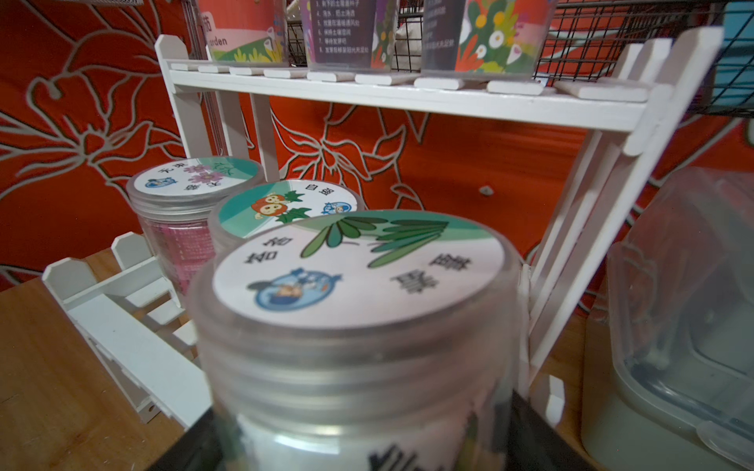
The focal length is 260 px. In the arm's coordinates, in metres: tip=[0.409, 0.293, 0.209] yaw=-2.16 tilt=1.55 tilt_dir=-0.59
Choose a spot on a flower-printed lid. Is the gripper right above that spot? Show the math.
Flower-printed lid: pixel (176, 190)
Where the gripper would land: (370, 380)
Error right in the image ~ -0.120 m
Error up in the image ~ 0.093 m
Image right, in the arm's axes = (cos(yaw), sin(yaw)) = (cos(-2.16), sin(-2.16)) = (-0.556, -0.831)
Image up, in the arm's axes = (-sin(yaw), cos(yaw)) = (0.831, -0.556)
Move = error right * image right + error up * image up = -0.120 * (-0.556, -0.831) + 0.093 * (0.831, -0.556) = (0.144, 0.048) m
Goal = tip + move = (0.409, 0.293) + (0.144, 0.048) = (0.553, 0.341) m
Length of the move = sqrt(0.144**2 + 0.048**2) = 0.152 m
Lined up (within 0.02 m)? 0.152 >= 0.02, so no
